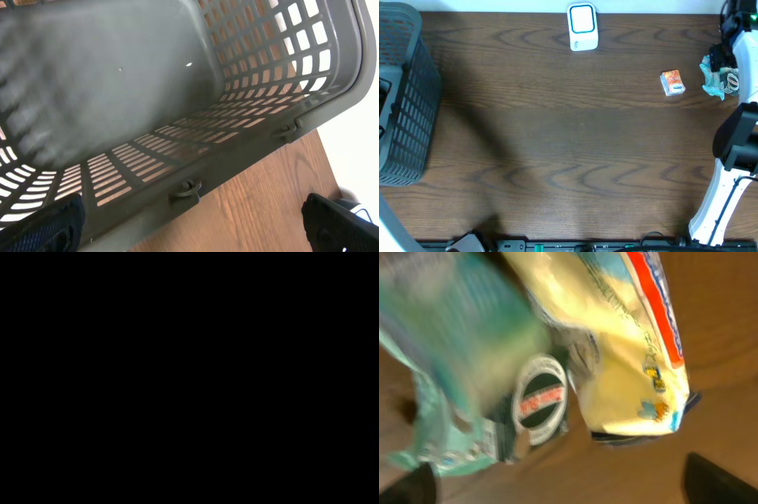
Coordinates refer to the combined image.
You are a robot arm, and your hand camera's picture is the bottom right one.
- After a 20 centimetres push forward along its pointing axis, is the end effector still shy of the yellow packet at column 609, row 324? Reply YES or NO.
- NO
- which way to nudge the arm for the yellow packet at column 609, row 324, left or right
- right
